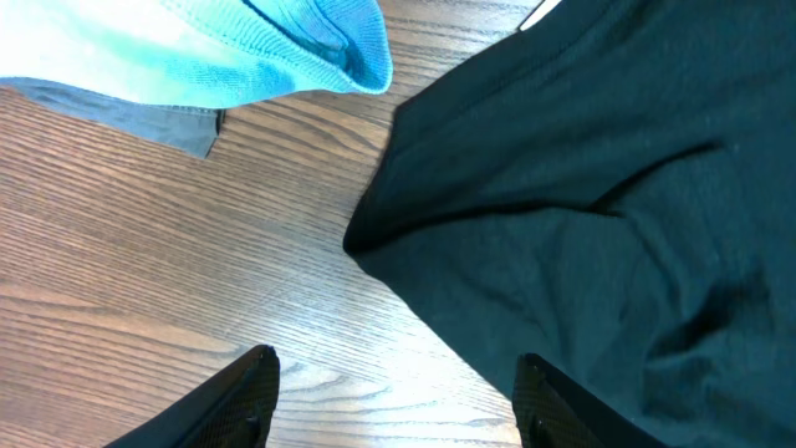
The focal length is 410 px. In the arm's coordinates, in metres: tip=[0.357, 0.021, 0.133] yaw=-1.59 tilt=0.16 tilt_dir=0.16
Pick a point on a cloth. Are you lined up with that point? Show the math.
Cloth: pixel (200, 54)
Going straight down, the gripper lands at: (405, 212)
Gap right in the picture ≈ -0.061 m
Gap up in the picture ≈ 0.074 m
Picture right, in the arm's axes = (cos(yaw), sin(yaw)) = (cos(-1.59), sin(-1.59)) = (-0.019, -1.000)
Picture up, in the arm's axes = (-sin(yaw), cos(yaw)) = (1.000, -0.019)
Move = gap right × picture right + gap up × picture up = -0.061 × (-0.019, -1.000) + 0.074 × (1.000, -0.019) = (0.075, 0.060) m
Goal = tip + move = (0.357, 0.021) + (0.075, 0.060) = (0.432, 0.081) m
Length of the move = √(0.075² + 0.060²) = 0.096 m
Lined up (within 0.02 m)? 0.096 ≥ 0.02, so no
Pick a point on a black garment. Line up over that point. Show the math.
Black garment: pixel (573, 225)
Going straight down, the gripper lands at: (405, 212)
Gap right in the picture ≈ 0.095 m
Gap up in the picture ≈ -0.006 m
Picture right, in the arm's axes = (cos(yaw), sin(yaw)) = (cos(-1.59), sin(-1.59)) = (-0.019, -1.000)
Picture up, in the arm's axes = (-sin(yaw), cos(yaw)) = (1.000, -0.019)
Move = gap right × picture right + gap up × picture up = 0.095 × (-0.019, -1.000) + (-0.006) × (1.000, -0.019) = (-0.008, -0.095) m
Goal = tip + move = (0.357, 0.021) + (-0.008, -0.095) = (0.349, -0.074) m
Length of the move = √((-0.008)² + (-0.095)²) = 0.095 m
Lined up already (within 0.02 m)? 0.095 ≥ 0.02, so no
